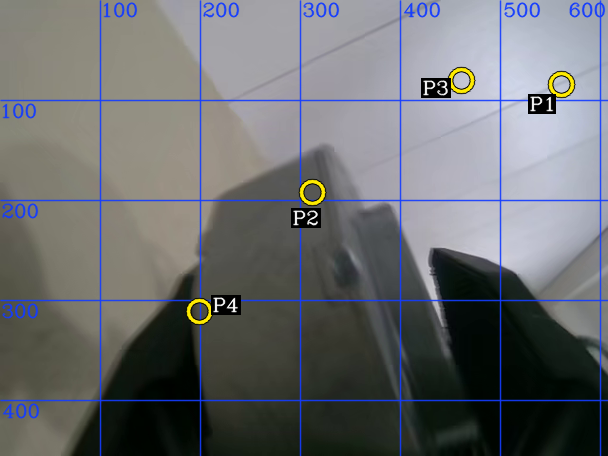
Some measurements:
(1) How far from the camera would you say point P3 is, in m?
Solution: It's roughly 0.67m from the lens.
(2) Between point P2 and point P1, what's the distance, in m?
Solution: That's roughly 0.82m.
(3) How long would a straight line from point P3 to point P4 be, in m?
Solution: About 0.73m.
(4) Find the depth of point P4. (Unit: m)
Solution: The depth is 0.07m.
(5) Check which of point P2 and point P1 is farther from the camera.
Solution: Point P1 is more distant.
